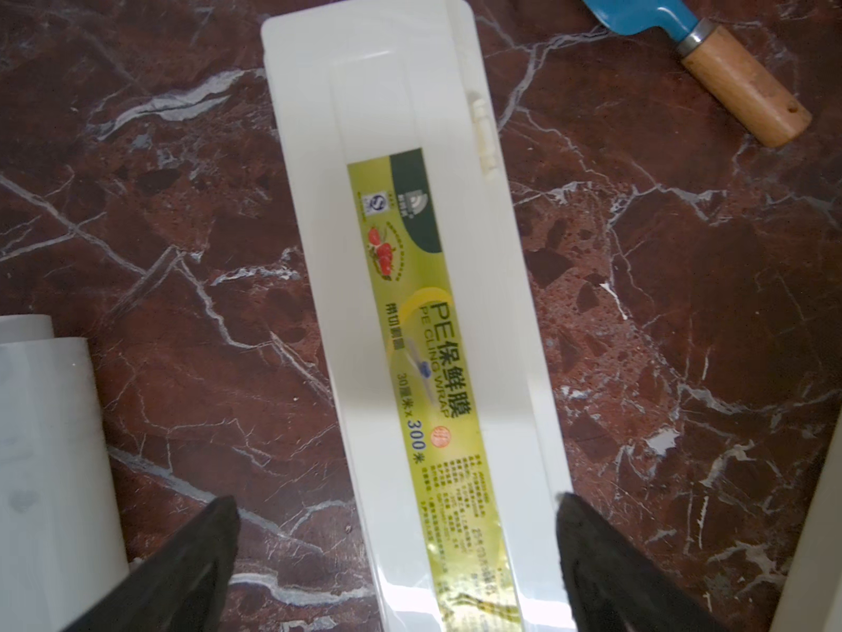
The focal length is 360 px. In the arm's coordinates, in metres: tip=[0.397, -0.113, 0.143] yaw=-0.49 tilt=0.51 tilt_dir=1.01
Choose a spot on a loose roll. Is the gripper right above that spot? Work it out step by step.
Loose roll: pixel (11, 465)
Going straight down, the gripper lands at: (387, 413)
Offset right in the image ≈ -0.178 m
Offset up in the image ≈ -0.012 m
Image right, in the arm's axes = (cos(yaw), sin(yaw)) = (cos(-0.49), sin(-0.49)) = (0.882, -0.471)
Image up, in the arm's axes = (-sin(yaw), cos(yaw)) = (0.471, 0.882)
Move = offset right · image right + offset up · image up = -0.178 · (0.882, -0.471) + (-0.012) · (0.471, 0.882) = (-0.163, 0.073) m
Goal = tip + move = (0.397, -0.113) + (-0.163, 0.073) = (0.234, -0.040) m
Distance to move = √((-0.163)² + 0.073²) = 0.179 m
Lined up (within 0.02 m)? 0.179 ≥ 0.02, so no
